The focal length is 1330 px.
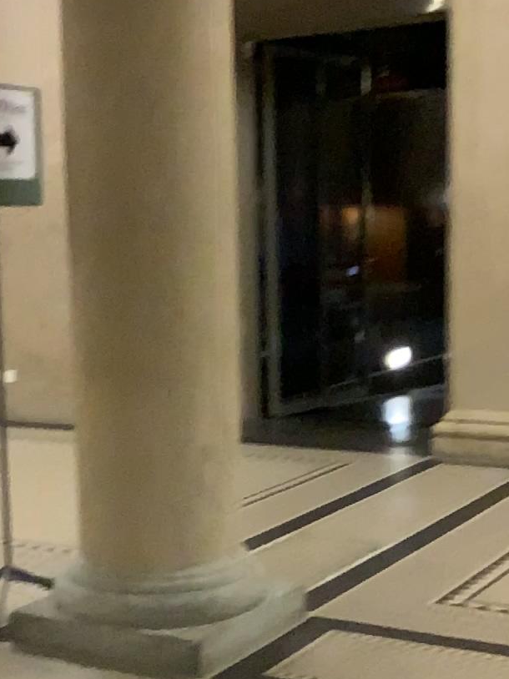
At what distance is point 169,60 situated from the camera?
13.0 ft

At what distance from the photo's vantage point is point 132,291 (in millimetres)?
4009

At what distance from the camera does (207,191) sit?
4.03 m

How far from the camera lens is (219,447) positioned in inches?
162

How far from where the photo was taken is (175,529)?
4.12 meters

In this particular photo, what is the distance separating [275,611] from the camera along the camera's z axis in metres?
4.27

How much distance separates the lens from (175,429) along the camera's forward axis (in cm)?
408

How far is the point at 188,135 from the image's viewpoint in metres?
3.99
